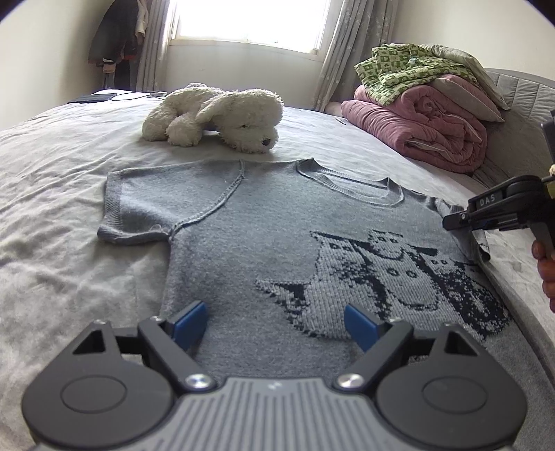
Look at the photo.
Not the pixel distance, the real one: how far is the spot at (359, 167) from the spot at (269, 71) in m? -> 2.04 metres or so.
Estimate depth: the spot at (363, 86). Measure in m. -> I'd say 1.06 metres.
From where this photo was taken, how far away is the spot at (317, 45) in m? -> Approximately 1.86 metres.
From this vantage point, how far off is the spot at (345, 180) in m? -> It's 0.40 metres away.
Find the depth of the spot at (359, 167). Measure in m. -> 0.50 metres or so.
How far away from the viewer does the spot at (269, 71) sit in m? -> Its depth is about 1.97 metres.
